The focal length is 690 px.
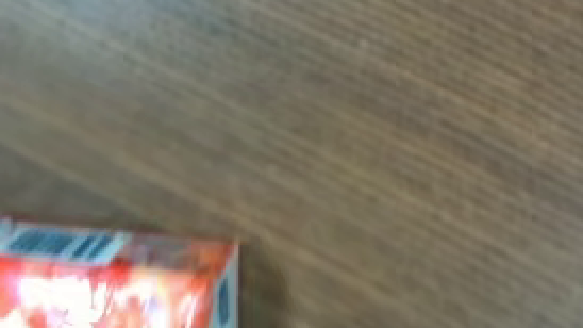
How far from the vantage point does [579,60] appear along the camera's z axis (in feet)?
0.494

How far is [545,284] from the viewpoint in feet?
0.536

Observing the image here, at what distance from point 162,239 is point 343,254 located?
0.047m

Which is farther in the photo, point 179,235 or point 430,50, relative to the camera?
point 179,235

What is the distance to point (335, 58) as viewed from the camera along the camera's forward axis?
0.531 ft

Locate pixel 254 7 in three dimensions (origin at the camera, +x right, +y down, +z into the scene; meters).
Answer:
(-0.009, -0.037, 0.163)

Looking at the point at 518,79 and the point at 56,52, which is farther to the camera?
the point at 56,52

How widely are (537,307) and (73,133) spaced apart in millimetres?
124

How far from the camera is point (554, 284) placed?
0.535 feet

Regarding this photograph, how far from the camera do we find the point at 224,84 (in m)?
0.169

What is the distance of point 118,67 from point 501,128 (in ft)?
0.307

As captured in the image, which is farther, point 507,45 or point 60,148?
point 60,148

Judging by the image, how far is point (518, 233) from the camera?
0.162 metres

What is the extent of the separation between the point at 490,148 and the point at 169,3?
0.272ft

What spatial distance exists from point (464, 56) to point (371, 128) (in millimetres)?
26

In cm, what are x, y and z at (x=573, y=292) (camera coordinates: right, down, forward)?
(6.5, 3.0, 16.3)

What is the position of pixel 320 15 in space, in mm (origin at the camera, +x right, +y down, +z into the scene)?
(6, -34, 160)

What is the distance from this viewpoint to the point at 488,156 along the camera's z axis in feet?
0.524

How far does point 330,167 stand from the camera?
168 millimetres

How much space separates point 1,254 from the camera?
165 mm

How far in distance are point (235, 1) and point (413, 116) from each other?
5.0cm
